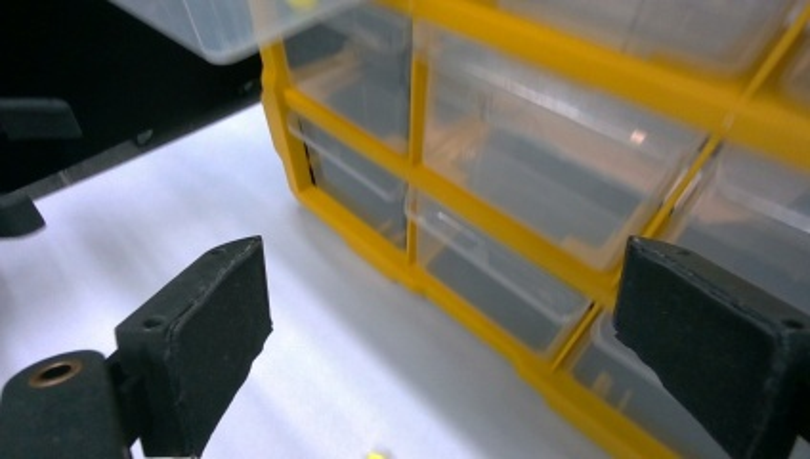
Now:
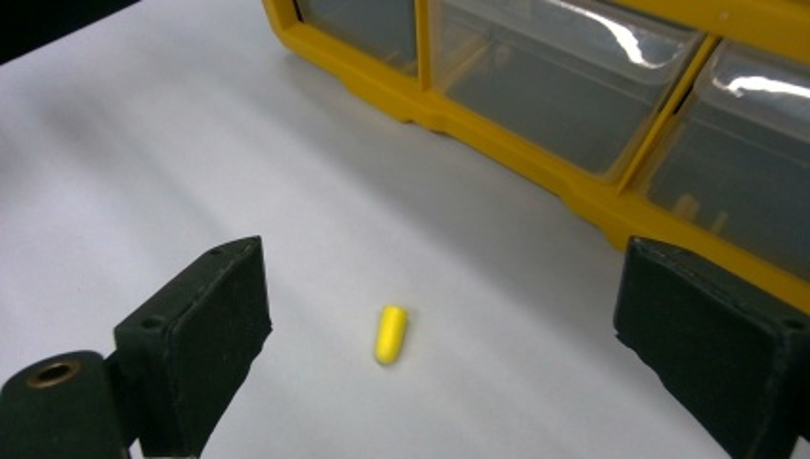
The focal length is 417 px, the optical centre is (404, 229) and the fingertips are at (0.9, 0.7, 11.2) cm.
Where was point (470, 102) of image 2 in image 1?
[445, 279]
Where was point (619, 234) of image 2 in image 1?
[557, 401]
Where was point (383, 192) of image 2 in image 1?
[372, 344]
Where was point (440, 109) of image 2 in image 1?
[422, 281]
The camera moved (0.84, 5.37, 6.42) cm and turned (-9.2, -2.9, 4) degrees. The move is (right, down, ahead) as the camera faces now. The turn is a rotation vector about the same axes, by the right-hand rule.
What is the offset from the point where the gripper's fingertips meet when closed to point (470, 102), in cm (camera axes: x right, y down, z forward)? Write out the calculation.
Same point in image 1: (445, 279)
Lens distortion: small
Without the rotation = (445, 279) rotated by (9.2, 2.9, -4) degrees = (467, 208)
Disparity in y = 208 - 102 = 106 px
Pixels from centre = 208 - 229 = -21 px
Depth = (focal length * move down - pixels from centre * move ahead) / disparity = (417 * 5.37 - (-21) * 6.42) / 106 = (2239.29 - (-134.82)) / 106 = 2374.11 / 106 = 22.4 cm
Right of the camera = (x - centre x) * depth / focal length = (470 - 404) * 22.4 / 417 = 3.5 cm
Down from the camera = (y - centre y) * depth / focal length = (102 - 229) * 22.4 / 417 = -6.8 cm
Offset = (right, down, depth) - fingertips = (3.5, -6.8, 22.4) - (0.9, 0.7, 11.2) = (2.6, -7.5, 11.2) cm
Would the fingertips close on that exact spot? no
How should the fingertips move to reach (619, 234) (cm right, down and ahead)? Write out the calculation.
Same point in image 1: (557, 401)
Lens distortion: small
Without the rotation = (557, 401) rotated by (9.2, 2.9, -4) degrees = (582, 318)
Disparity in y = 318 - 234 = 84 px
Pixels from centre = 318 - 229 = 89 px
Depth = (focal length * move down - pixels from centre * move ahead) / disparity = (417 * 5.37 - 89 * 6.42) / 84 = (2239.29 - 571.38) / 84 = 1667.91 / 84 = 19.9 cm
Right of the camera ~ 10.4 cm
Down from the camera ~ 0.3 cm
Offset = (right, down, depth) - fingertips = (10.4, 0.3, 19.9) - (0.9, 0.7, 11.2) = (9.5, -0.4, 8.7) cm
Would the fingertips close on that exact spot? no
